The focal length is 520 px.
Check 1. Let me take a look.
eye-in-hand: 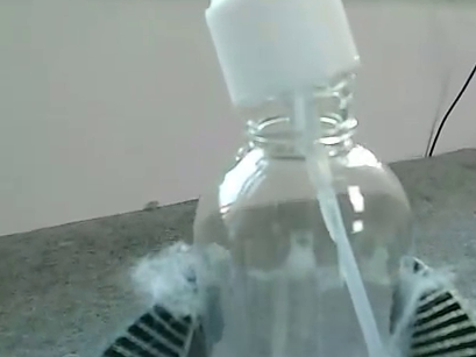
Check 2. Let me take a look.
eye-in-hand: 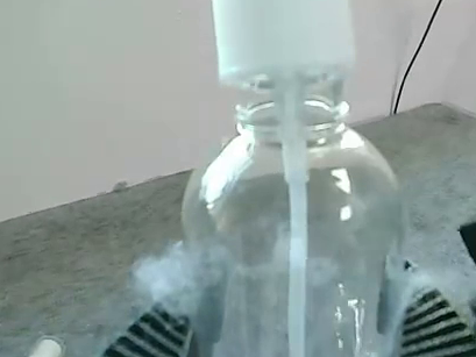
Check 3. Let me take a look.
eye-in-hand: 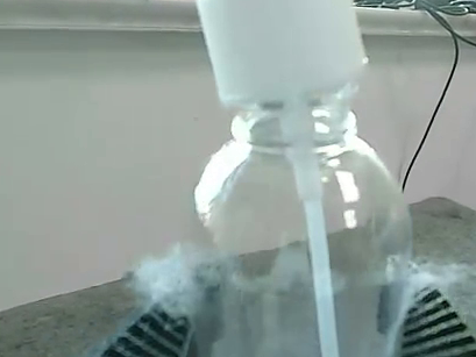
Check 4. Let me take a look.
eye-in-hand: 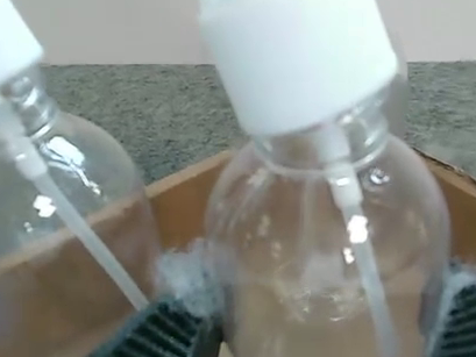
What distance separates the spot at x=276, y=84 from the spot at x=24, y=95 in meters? 0.039
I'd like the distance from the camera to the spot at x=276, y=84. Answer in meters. 0.082
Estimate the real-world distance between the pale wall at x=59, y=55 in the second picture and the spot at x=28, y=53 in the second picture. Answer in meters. 0.023
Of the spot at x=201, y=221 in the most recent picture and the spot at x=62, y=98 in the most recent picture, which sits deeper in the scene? spot at x=62, y=98 in the most recent picture
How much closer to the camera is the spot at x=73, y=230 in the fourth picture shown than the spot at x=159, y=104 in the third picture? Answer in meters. 0.386
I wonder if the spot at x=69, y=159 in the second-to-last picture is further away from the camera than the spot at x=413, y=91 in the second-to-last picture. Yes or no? no
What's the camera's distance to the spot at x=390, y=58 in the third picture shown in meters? 0.617
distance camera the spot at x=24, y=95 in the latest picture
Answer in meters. 0.084
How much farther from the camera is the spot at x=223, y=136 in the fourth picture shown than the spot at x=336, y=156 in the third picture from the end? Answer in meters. 0.164
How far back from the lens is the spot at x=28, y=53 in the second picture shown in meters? 0.416
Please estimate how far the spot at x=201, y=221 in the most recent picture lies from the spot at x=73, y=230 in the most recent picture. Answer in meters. 0.094
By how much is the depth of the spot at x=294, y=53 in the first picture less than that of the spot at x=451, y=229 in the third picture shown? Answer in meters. 0.547
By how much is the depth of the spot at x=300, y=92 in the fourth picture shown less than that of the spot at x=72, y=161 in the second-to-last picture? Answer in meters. 0.370
